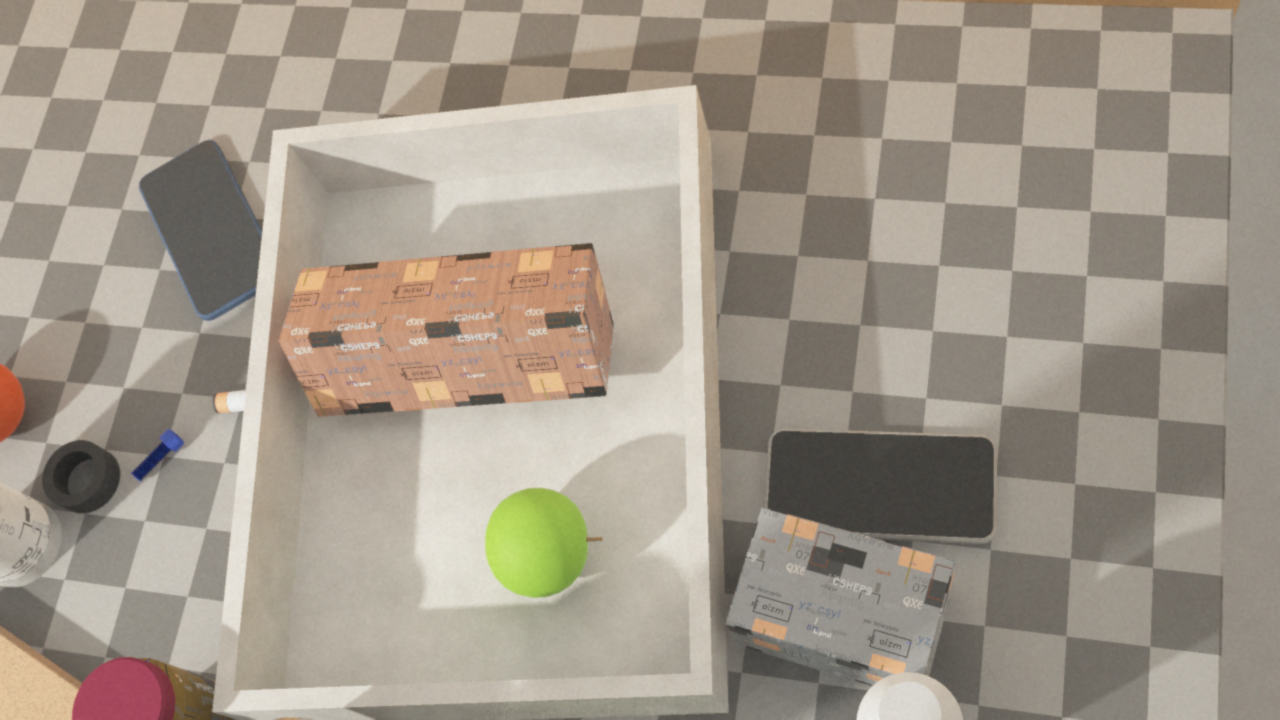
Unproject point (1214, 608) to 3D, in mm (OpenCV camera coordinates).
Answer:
(338, 146, 824)

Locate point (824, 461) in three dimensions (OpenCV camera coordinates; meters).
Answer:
(0.118, 0.065, 0.891)

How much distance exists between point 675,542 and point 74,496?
1.381 feet

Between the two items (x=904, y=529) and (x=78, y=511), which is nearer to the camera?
(x=904, y=529)

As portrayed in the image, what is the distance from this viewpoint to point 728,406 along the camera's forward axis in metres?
0.925

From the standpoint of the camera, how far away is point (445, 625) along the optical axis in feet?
2.958

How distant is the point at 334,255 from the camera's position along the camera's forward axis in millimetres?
1020

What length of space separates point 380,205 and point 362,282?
0.420ft

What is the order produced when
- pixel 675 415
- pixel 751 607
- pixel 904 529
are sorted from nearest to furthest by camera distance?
pixel 751 607
pixel 904 529
pixel 675 415

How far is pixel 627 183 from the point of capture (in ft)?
3.275

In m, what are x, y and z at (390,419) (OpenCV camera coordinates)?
(-0.172, 0.041, 0.963)

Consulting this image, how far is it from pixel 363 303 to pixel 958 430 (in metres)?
0.390

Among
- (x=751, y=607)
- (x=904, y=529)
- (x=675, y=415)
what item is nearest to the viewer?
(x=751, y=607)

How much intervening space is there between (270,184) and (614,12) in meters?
0.291

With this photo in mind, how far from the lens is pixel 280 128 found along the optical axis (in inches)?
42.33

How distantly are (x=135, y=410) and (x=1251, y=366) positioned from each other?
4.054ft

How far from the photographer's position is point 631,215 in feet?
3.242

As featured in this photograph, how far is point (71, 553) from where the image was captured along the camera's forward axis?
0.973 meters

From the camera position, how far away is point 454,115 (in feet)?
3.148

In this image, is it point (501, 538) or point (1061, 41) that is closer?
point (501, 538)

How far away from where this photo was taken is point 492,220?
1.007 meters

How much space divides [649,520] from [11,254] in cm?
55.2

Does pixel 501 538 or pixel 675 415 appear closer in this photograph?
pixel 501 538
